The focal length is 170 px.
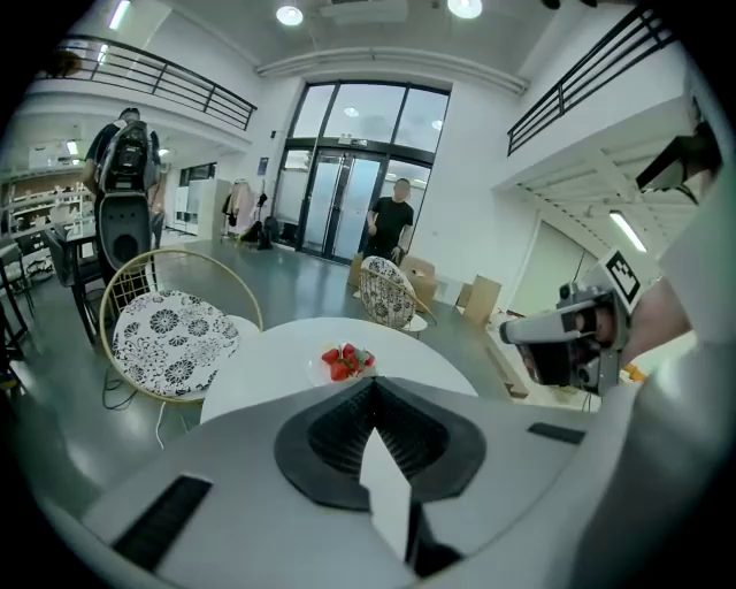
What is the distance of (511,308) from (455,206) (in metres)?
2.423

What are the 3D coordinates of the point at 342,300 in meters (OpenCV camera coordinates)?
(-0.407, 0.099, 2.289)

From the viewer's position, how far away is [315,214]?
11.708 ft

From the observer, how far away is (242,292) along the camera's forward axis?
1.813 meters

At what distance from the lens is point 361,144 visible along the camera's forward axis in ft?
9.591

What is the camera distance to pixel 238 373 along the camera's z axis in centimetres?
22.2

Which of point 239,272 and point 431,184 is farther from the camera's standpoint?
point 431,184

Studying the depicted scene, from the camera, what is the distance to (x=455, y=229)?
9.612 feet

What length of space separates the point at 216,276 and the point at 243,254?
1.120 metres

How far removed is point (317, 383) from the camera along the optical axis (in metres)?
0.251

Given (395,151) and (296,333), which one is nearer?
(296,333)

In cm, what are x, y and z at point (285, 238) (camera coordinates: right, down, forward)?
(-210.1, -132.6, 384.8)

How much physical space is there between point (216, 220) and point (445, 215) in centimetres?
497.2

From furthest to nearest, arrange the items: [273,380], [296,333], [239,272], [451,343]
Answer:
[239,272]
[451,343]
[296,333]
[273,380]

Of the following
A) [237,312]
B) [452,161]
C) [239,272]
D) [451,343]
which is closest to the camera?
[237,312]

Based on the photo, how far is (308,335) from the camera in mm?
364

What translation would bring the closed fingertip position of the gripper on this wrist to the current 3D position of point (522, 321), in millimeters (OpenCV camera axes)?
(147, -24, 36)

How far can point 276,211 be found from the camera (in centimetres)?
367.1

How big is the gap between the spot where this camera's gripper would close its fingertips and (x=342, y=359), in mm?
197

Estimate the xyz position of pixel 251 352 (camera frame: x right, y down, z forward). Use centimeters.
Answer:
(-22.0, 10.7, 26.8)

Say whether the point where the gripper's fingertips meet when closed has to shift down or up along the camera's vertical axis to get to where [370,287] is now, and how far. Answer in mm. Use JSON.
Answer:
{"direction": "up", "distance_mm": 85}

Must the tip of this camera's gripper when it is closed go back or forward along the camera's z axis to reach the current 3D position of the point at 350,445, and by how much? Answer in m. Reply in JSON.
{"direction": "back", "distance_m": 0.032}

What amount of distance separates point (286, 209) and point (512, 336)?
456.6cm

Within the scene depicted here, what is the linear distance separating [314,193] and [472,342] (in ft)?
13.430

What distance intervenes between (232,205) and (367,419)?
4670 mm

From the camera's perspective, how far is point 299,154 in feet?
10.448

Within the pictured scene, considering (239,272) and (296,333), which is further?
(239,272)
